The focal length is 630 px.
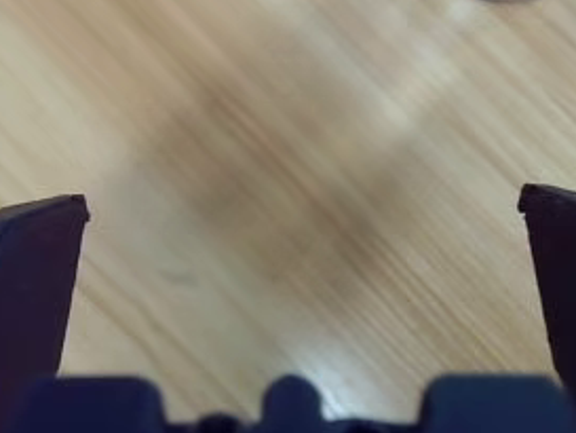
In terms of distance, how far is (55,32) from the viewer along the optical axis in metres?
0.24

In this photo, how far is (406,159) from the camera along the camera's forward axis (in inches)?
9.73

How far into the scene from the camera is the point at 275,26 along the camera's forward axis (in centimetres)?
25.1

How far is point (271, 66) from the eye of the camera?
0.815 feet

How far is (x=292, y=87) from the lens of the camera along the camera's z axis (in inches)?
9.76

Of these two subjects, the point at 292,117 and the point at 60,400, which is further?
the point at 292,117

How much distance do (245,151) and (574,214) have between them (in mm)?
155

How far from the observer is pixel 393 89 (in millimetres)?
251

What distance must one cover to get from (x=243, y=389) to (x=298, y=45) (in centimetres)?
13.5

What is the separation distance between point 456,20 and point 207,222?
130 mm

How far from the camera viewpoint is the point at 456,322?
0.24m

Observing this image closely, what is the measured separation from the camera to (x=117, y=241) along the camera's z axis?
0.23m

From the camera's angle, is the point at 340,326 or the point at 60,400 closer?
the point at 60,400

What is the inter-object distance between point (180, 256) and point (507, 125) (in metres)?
0.14

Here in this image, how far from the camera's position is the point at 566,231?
107 mm

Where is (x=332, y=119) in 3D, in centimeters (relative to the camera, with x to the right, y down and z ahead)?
(1.7, -3.8, 24.7)

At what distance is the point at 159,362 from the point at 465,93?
159mm

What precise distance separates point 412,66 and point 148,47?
0.10 m

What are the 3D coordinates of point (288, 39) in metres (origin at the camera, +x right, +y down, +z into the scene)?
(0.000, -0.070, 0.250)

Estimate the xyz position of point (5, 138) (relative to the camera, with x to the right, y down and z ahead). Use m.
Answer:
(-0.107, -0.029, 0.237)
